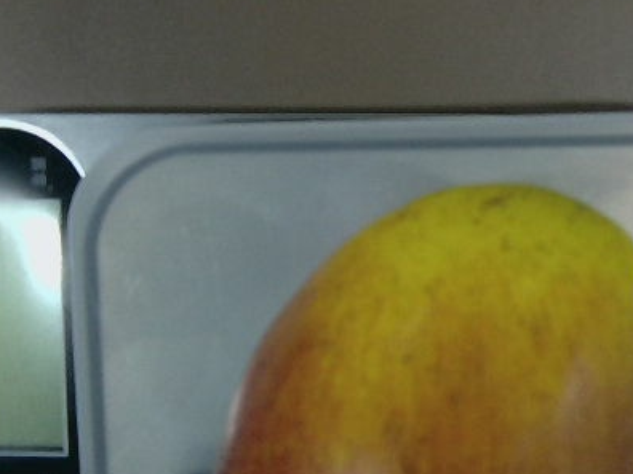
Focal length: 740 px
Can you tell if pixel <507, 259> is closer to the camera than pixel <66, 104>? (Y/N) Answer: Y
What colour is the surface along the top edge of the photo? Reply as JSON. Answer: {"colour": "brown"}
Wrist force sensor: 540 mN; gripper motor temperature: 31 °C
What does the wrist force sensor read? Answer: The wrist force sensor reads 540 mN.
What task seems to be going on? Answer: Something seems to be getting weighed on a digital scale.
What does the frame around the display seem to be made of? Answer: It seems to be made of glossy black plastic.
